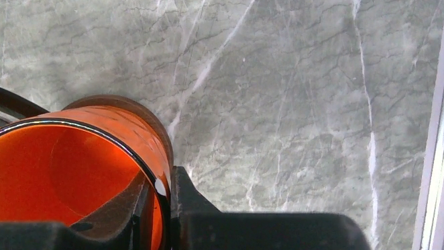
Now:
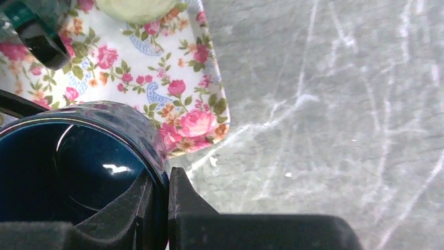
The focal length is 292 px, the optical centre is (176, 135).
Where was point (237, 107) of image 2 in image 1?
out of view
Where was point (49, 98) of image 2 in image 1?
out of view
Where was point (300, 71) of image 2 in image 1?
out of view
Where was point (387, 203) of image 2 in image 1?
[201, 11]
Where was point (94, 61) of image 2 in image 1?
out of view
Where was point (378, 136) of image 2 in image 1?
out of view
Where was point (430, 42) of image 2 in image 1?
out of view
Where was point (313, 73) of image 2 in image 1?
out of view
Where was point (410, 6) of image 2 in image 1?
out of view
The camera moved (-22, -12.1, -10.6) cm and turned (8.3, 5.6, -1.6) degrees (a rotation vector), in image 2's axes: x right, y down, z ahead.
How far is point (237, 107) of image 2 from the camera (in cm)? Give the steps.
Same point in image 1: out of view, so can't triangulate
Depth by eye: about 27.3 cm
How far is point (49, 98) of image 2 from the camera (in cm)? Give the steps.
Same point in image 1: out of view, so can't triangulate
Depth by eye: about 25.1 cm
